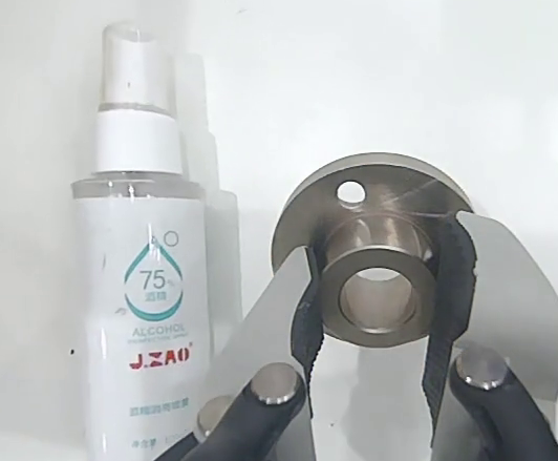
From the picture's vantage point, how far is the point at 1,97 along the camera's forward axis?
215mm

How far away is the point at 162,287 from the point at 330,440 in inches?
3.08

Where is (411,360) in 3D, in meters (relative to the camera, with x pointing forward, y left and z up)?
(0.166, -0.043, -0.045)

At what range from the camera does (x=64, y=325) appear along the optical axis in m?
0.208

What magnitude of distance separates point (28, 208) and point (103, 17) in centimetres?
7.7

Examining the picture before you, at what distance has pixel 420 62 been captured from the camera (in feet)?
0.538

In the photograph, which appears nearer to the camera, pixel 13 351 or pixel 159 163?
pixel 159 163

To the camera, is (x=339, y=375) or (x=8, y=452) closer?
(x=339, y=375)

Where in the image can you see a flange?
[364, 197]

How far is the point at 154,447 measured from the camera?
15.9cm

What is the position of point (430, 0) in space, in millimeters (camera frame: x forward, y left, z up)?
(162, -48, 75)

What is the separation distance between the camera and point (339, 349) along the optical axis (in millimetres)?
173

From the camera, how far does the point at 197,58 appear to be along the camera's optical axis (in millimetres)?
189

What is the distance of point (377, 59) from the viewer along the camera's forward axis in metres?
0.168

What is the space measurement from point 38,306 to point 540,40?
0.205 m

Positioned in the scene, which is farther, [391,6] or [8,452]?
[8,452]

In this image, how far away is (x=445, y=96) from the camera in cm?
16.1

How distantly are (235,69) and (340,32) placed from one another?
3.9cm
